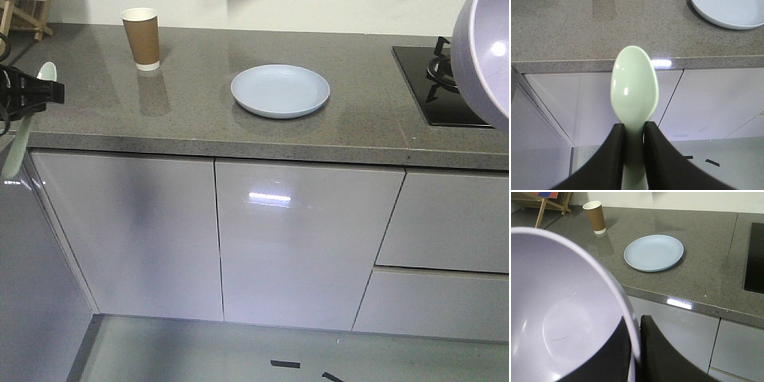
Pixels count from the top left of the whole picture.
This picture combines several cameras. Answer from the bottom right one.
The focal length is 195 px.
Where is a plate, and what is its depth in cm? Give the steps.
Position in the image: (653, 253)
Endpoints: (623, 253), (683, 253)
Apparent size = 683 - 623 = 60 px
True size ≈ 22.2 cm
Depth = focal length · true size / apparent size = 195 · 22.2 / 60 = 72.2 cm
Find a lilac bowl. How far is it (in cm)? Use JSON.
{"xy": [559, 311], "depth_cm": 16.0}
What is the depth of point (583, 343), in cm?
15.5
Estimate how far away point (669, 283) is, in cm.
63.9
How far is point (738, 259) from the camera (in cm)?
67.4
